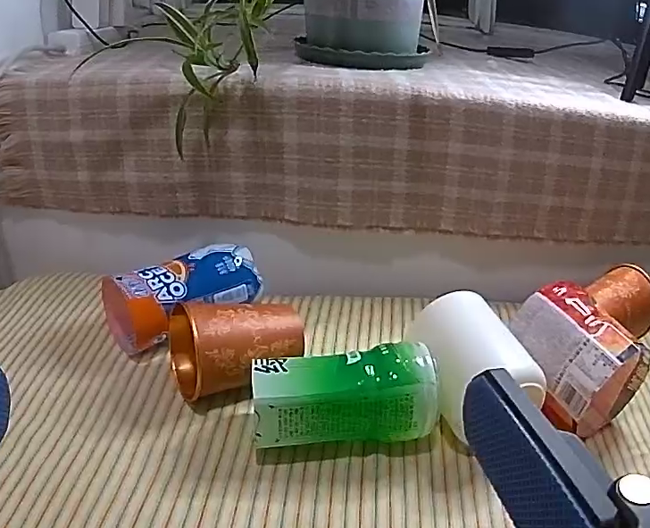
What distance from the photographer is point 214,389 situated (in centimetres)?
36.2

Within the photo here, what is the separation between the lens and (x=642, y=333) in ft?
1.39

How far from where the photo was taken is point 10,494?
27.8 centimetres

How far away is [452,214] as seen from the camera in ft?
1.62

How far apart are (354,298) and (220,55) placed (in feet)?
0.81

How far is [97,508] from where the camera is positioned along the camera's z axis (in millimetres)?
283

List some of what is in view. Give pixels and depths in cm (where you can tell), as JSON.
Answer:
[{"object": "copper cup", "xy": [234, 351], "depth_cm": 35.8}, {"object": "green cup", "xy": [345, 396], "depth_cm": 32.2}, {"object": "red-orange printed cup", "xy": [582, 364], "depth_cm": 34.2}, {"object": "white cup", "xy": [475, 360]}, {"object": "windowsill", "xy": [390, 150], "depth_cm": 46.6}, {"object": "blue-orange cup", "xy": [180, 297]}]

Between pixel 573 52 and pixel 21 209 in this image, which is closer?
pixel 21 209

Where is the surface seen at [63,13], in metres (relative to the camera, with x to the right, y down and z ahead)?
(-0.325, -0.318, 0.591)

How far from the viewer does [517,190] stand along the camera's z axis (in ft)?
1.58

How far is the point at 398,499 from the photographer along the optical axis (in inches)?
12.52

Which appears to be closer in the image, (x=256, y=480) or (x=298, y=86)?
(x=256, y=480)

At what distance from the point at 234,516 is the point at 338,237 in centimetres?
28.1

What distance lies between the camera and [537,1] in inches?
42.44

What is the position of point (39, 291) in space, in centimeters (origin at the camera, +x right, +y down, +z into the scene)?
(-26.9, 3.0, 47.5)

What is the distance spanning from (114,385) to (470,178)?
0.34 metres

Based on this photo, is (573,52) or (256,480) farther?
(573,52)

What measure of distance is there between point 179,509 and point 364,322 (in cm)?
23.9
